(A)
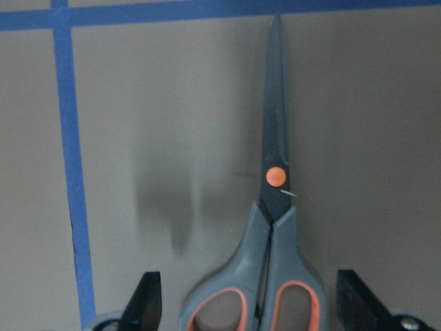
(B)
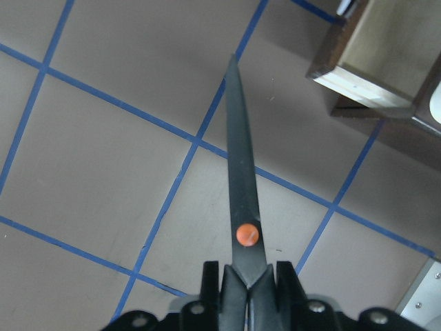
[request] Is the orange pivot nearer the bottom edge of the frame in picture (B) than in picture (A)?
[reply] yes
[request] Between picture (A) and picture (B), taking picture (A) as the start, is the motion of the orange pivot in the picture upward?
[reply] no
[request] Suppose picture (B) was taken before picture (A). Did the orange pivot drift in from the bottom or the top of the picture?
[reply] the bottom
